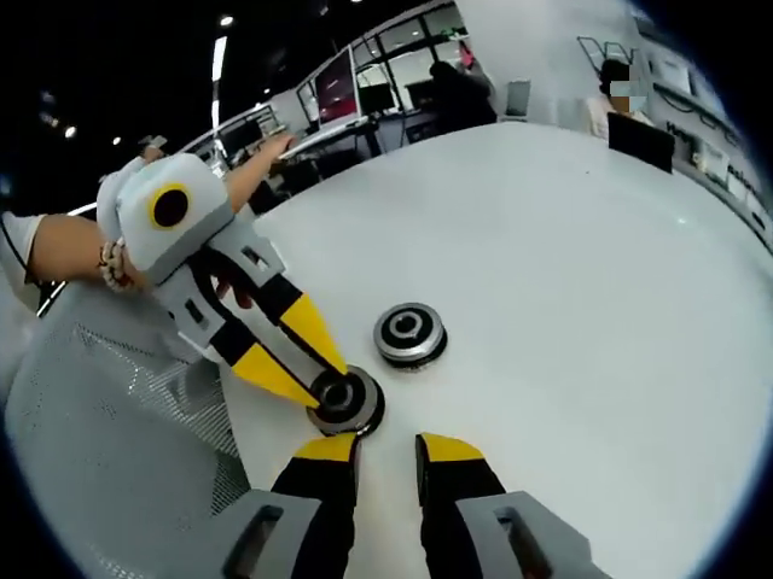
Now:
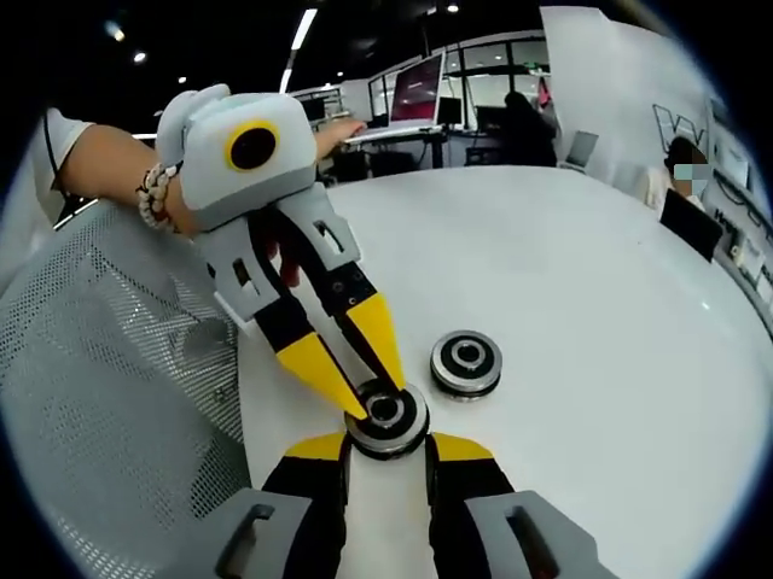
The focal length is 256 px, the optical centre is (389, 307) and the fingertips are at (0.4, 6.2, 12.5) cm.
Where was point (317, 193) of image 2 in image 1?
[239, 223]
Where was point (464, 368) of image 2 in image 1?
[405, 339]
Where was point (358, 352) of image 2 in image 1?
[305, 351]
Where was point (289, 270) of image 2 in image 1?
[242, 296]
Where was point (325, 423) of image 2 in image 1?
[299, 422]
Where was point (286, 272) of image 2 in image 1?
[240, 298]
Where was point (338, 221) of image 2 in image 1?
[262, 242]
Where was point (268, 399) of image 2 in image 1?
[251, 413]
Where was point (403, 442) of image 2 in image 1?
[361, 421]
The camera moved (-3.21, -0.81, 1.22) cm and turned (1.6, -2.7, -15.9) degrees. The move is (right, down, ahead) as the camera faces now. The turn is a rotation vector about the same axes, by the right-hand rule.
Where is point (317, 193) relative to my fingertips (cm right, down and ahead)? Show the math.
Same point in image 1: (239, 223)
Lens distortion: too large to triangulate
Estimated depth ≈ 13.1 cm
Right of the camera ≈ -4.1 cm
Down from the camera ≈ -6.5 cm
Offset = (right, down, depth) − fingertips = (-4.1, -6.5, 13.1) − (0.4, 6.2, 12.5) = (-4.5, -12.7, 0.6) cm
Is that point where the fingertips would close? no
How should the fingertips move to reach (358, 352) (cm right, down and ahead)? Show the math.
Same point in image 1: (305, 351)
Lens distortion: small
Corrected for the turn = (305, 351) rotated by (-1.6, 2.7, 15.9) degrees = (308, 335)
Disparity in x = 308 − 358 = -50 px
Pixels from centre = 308 − 389 = -81 px
Depth = (focal length × move right − pixels from centre × move ahead) / disparity = (256 × (-3.21) − (-81) × 1.22) / (-50) = (-821.76 − (-98.82)) / (-50) = -722.94 / (-50) = 14.5 cm
Right of the camera = (x − centre x) × depth / focal length = (358 − 389) × 14.5 / 256 = -1.8 cm
Down from the camera = (y − centre y) × depth / focal length = (352 − 307) × 14.5 / 256 = 2.5 cm
Offset = (right, down, depth) − fingertips = (-1.8, 2.5, 14.5) − (0.4, 6.2, 12.5) = (-2.2, -3.7, 2.0) cm
Is that point where the fingertips would close? no
